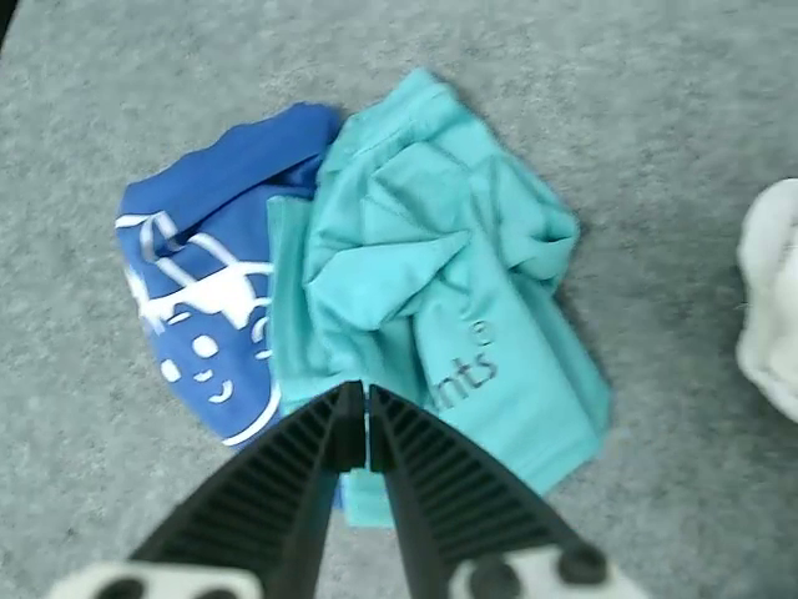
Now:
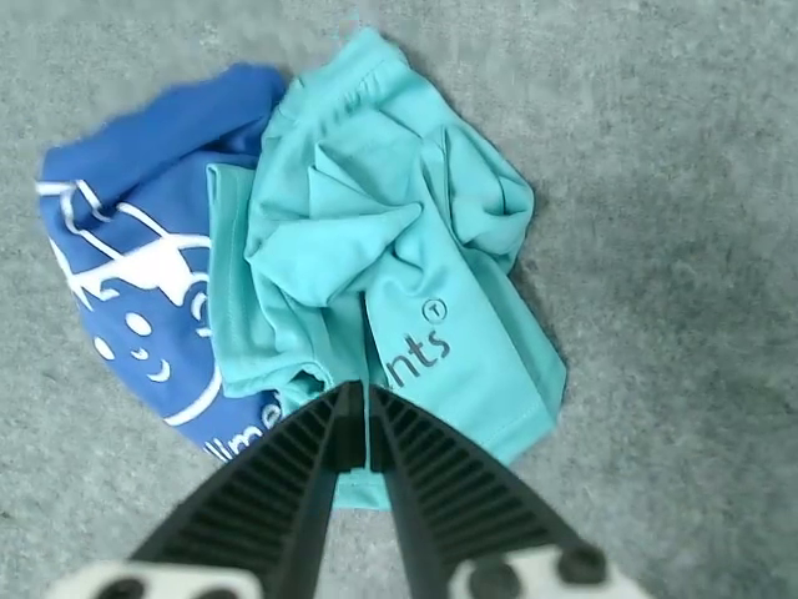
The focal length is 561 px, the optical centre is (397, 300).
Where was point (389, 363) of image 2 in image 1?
[437, 385]
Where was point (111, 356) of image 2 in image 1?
[176, 378]
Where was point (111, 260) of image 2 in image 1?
[184, 286]
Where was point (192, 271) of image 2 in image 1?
[257, 296]
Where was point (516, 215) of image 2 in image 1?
[560, 241]
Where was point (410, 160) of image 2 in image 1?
[459, 189]
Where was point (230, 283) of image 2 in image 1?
[289, 308]
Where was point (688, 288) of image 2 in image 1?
[733, 312]
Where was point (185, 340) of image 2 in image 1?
[246, 362]
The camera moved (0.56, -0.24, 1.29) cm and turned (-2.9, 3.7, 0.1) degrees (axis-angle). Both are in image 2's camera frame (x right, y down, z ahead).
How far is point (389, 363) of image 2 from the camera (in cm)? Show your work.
Match in image 1: (437, 385)
Lens distortion: small
With the camera's turn undone = (437, 385) rotated by (2.9, -3.7, -0.1) degrees = (401, 356)
Shift in x = 401 - 389 = 12 px
Pixels from centre = 401 - 397 = 4 px
Depth = (focal length × move right - pixels from centre × move ahead) / shift = (561 × 0.56 - 4 × 1.29) / 12 = (314.16 - 5.16) / 12 = 309 / 12 = 25.8 cm
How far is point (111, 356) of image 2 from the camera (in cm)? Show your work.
Match in image 1: (176, 378)
Lens distortion: small
With the camera's turn undone = (176, 378) rotated by (2.9, -3.7, -0.1) degrees = (135, 351)
Shift in x = 135 - 111 = 24 px
Pixels from centre = 135 - 397 = -262 px
Depth = (focal length × move right - pixels from centre × move ahead) / shift = (561 × 0.56 - (-262) × 1.29) / 24 = (314.16 - (-337.98)) / 24 = 652.14 / 24 = 27.2 cm
